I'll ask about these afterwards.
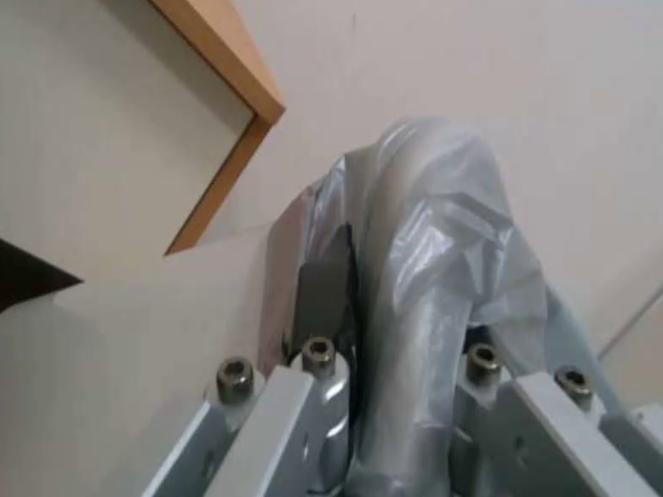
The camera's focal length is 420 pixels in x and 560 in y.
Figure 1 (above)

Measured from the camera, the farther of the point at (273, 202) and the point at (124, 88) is the point at (273, 202).
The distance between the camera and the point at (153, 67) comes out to two hundred fourteen millimetres.
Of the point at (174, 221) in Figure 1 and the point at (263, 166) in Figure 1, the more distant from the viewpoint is the point at (263, 166) in Figure 1.
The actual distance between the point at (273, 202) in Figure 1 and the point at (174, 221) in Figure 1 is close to three hundred ninety-five millimetres.
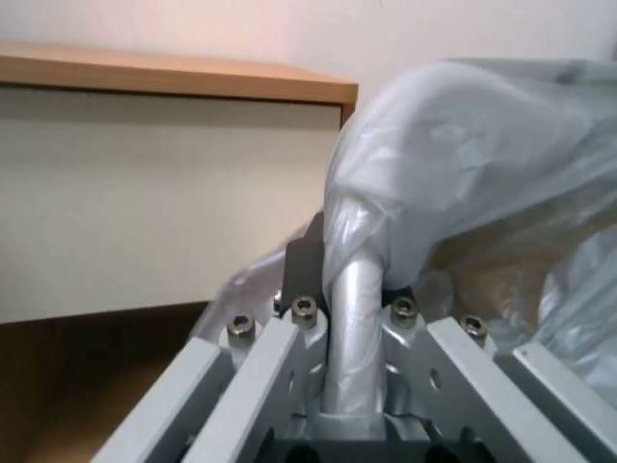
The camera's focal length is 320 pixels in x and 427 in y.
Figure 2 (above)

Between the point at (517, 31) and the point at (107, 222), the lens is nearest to the point at (107, 222).
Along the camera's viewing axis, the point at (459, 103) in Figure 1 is seven hundred four millimetres out.
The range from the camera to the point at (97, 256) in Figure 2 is two hundred thirty-one millimetres.
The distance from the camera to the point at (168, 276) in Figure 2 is two hundred forty-nine millimetres.
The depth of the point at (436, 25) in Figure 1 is six hundred thirty-eight millimetres.
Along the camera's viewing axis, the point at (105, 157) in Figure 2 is two hundred thirteen millimetres out.
